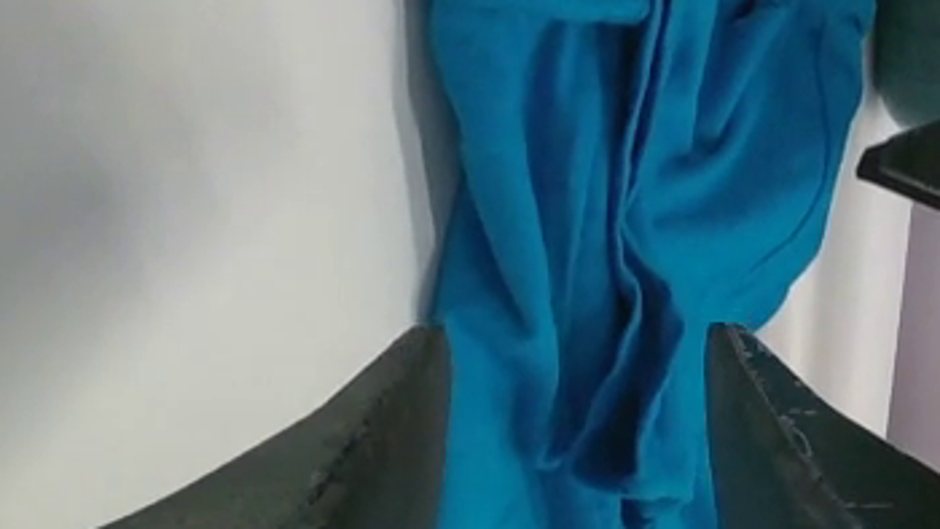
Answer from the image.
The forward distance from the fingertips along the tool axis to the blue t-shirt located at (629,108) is eighty-four millimetres.
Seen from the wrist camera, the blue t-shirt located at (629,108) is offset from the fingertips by thirteen millimetres right.
